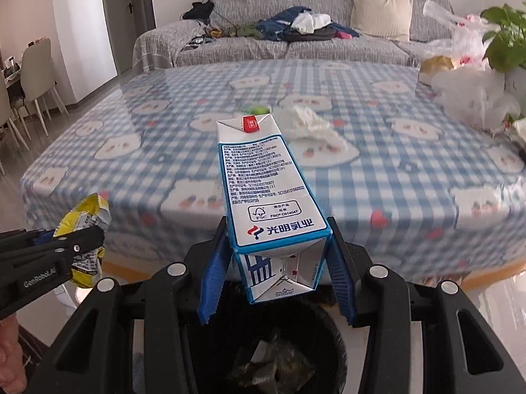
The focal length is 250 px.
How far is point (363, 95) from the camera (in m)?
0.480
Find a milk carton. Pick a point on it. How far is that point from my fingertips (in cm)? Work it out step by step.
Where the fingertips would meet: pixel (282, 231), depth ≈ 12.9 cm
Milk carton: pixel (279, 232), depth ≈ 9.5 cm
Forward = object depth − fingertip depth = 9.5 − 12.9 = -3.4 cm
Right of the fingertips ≈ -0.1 cm
Down from the fingertips ≈ -0.9 cm
Straight-line distance = √(forward² + right² + down²) = √((-3.4)² + (-0.1)² + (-0.9)²) = 3.5 cm
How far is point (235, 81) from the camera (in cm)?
57.3
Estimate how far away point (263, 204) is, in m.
0.106
